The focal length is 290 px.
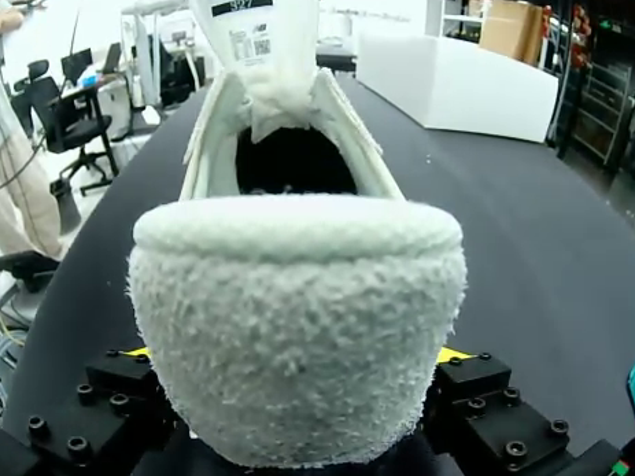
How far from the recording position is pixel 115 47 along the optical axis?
4.224 ft

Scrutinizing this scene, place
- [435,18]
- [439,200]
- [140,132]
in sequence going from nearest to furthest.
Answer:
[439,200], [140,132], [435,18]

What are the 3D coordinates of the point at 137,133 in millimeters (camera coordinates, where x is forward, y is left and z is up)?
(1537, 1156, 681)

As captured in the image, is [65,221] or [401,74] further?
[65,221]

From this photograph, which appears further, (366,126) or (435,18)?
(435,18)

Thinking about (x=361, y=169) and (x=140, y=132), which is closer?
(x=361, y=169)

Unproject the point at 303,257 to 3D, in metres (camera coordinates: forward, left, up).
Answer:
(0.045, 0.002, -0.003)

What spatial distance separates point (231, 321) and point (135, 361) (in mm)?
53

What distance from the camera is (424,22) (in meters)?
3.408

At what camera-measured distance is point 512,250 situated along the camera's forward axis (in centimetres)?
19.6

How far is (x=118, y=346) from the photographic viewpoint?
124 millimetres

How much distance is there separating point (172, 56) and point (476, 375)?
4.402 meters

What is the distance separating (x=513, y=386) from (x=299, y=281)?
14.8 cm

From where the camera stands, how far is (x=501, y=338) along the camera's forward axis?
13.8 cm

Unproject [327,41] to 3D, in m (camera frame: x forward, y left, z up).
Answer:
(1.929, -0.097, 1.555)

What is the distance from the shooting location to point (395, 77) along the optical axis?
0.454 meters

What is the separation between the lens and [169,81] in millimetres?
3168

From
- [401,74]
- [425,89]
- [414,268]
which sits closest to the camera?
[414,268]

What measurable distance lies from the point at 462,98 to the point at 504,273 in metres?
0.314

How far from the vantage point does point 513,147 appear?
1.279ft

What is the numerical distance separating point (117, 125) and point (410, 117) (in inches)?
94.82

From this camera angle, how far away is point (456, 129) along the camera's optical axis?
1.315 feet

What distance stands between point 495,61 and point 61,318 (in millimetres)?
582
